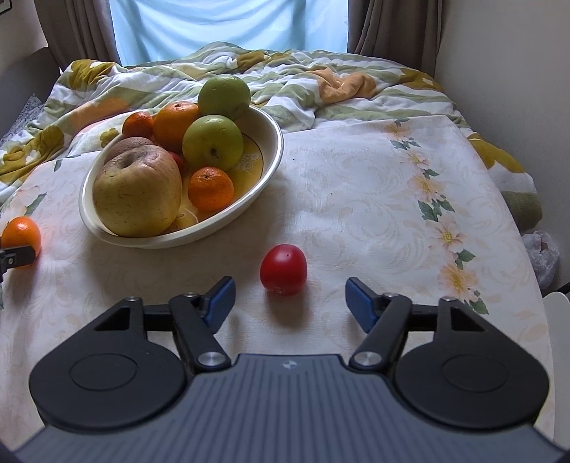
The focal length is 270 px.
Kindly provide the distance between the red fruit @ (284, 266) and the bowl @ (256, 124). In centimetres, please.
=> 15.7 centimetres
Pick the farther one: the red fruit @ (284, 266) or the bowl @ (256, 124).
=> the bowl
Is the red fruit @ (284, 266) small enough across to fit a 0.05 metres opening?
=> yep
